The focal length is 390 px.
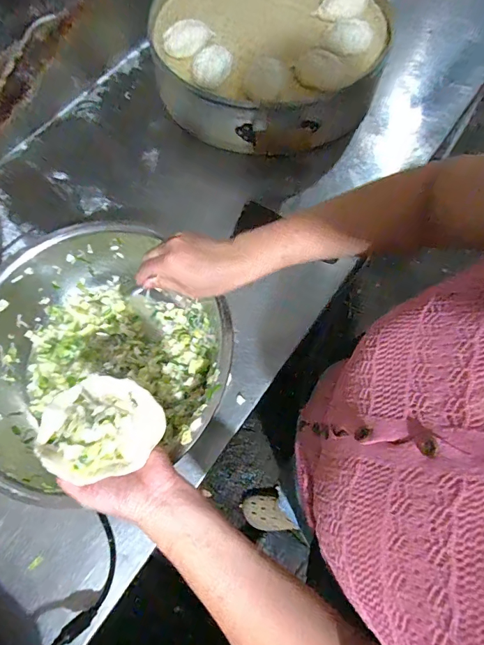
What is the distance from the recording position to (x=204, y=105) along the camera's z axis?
2.419ft

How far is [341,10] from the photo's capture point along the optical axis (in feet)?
2.581

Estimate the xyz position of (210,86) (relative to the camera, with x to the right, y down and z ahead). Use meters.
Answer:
(-0.061, -0.456, 0.750)

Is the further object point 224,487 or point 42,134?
point 224,487

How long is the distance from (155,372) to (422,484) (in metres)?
0.438

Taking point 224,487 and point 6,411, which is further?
point 224,487

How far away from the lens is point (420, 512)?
0.234 meters

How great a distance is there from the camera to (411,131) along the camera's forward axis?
0.857m

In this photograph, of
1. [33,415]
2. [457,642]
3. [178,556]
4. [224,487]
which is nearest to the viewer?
[457,642]

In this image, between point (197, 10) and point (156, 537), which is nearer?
point (156, 537)

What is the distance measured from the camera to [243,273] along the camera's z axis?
42.7 cm

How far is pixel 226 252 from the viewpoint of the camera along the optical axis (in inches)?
16.51

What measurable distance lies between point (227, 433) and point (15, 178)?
66.8 cm

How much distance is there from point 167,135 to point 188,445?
0.654 m

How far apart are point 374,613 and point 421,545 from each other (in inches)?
2.22

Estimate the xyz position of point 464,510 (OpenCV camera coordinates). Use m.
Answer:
(0.119, 0.101, 0.218)

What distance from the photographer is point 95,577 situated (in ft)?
1.731

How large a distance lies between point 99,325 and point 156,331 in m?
0.095

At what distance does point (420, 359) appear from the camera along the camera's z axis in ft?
0.903

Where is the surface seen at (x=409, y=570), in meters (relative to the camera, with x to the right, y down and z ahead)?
(0.094, 0.139, 0.227)

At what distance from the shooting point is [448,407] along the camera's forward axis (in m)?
0.249

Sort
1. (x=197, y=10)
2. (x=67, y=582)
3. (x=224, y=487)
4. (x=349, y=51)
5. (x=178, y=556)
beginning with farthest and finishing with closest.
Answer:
1. (x=224, y=487)
2. (x=197, y=10)
3. (x=349, y=51)
4. (x=67, y=582)
5. (x=178, y=556)

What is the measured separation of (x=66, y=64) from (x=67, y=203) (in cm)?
31.8
